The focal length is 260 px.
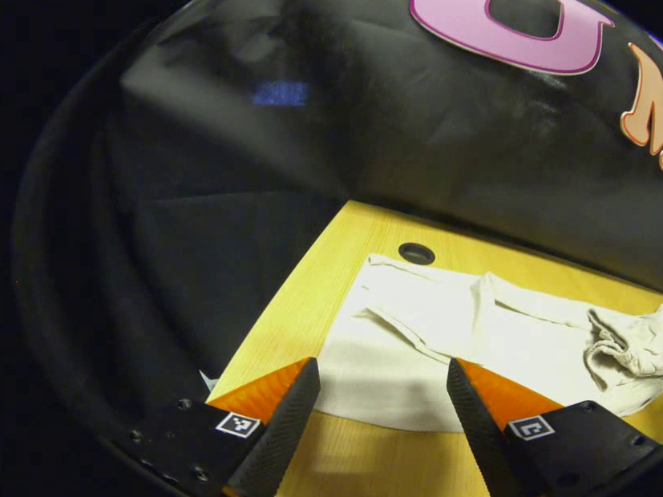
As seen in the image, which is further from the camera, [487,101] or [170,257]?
[170,257]

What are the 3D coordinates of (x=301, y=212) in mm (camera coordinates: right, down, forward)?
(-59, -77, 479)

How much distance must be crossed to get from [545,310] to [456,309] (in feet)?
0.470

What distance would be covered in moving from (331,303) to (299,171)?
0.273m

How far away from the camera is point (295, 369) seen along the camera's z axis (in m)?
0.131

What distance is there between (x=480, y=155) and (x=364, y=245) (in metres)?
0.240

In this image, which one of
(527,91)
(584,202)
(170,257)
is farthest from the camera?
(170,257)

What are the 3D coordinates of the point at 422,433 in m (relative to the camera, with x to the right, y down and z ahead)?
(0.059, 0.161, 0.139)

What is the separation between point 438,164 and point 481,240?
7.42 inches

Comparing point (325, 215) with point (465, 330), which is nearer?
point (465, 330)

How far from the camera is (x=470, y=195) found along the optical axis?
370 millimetres

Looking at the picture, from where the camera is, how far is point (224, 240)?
0.477 meters

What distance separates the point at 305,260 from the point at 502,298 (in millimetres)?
264

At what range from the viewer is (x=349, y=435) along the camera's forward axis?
14.2 centimetres

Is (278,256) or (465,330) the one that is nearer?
(465,330)

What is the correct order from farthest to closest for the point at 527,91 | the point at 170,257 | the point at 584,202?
the point at 170,257 → the point at 584,202 → the point at 527,91

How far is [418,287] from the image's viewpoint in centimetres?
29.9

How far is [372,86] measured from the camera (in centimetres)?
29.9

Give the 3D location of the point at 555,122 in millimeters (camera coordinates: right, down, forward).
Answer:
(309, -224, 222)

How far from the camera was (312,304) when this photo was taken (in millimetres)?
268

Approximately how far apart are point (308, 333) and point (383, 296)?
10.2 centimetres

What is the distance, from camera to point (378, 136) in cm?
35.7

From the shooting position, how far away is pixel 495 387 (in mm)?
88
